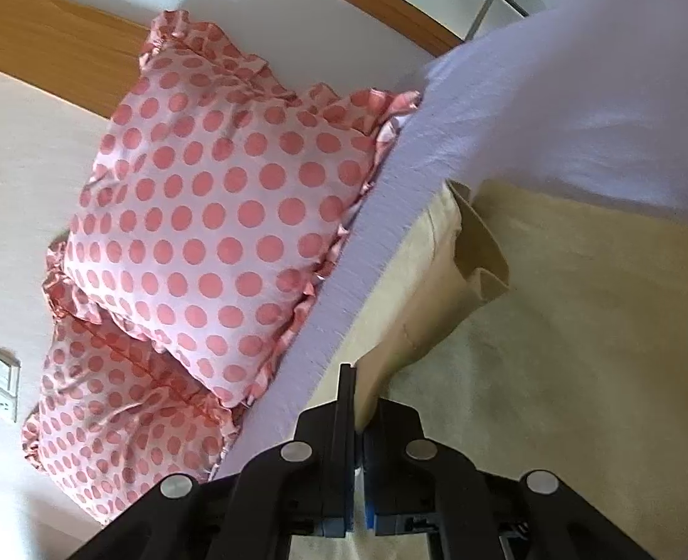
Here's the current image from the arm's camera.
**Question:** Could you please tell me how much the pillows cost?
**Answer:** The photo can't show that.

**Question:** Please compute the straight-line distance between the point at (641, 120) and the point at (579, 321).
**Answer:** ~87 millimeters.

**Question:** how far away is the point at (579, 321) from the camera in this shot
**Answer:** ~113 millimeters.

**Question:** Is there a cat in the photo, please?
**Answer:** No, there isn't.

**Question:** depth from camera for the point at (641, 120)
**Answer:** ~110 millimeters.

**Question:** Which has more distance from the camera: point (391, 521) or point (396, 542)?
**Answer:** Point (396, 542).

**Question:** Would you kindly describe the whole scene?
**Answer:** A black two-fingered gripper is pinching a fold of tan fabric that lies on a lavender surface, which looks like a bed. Two pink-and-white polka-dot pillows with ruffled edges rest beside it, near a pale wall and some wooden trim.

